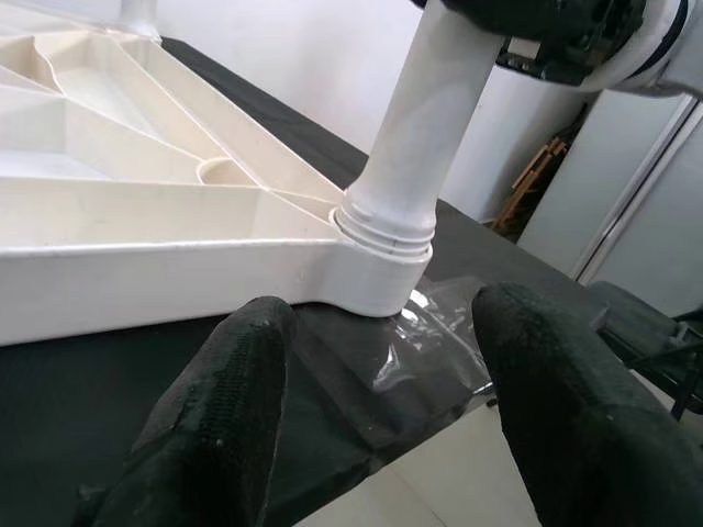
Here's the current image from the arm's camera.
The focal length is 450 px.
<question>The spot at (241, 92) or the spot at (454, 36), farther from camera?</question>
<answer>spot at (241, 92)</answer>
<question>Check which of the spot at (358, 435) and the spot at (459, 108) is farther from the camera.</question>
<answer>spot at (459, 108)</answer>
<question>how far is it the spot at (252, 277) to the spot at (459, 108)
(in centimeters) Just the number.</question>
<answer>11.6</answer>
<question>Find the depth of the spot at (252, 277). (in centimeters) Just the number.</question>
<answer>19.3</answer>
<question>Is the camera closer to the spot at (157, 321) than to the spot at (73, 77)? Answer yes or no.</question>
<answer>Yes.</answer>
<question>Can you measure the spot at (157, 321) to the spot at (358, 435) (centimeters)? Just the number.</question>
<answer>8.9</answer>
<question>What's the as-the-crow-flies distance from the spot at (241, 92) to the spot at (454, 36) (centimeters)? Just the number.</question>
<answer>45.3</answer>
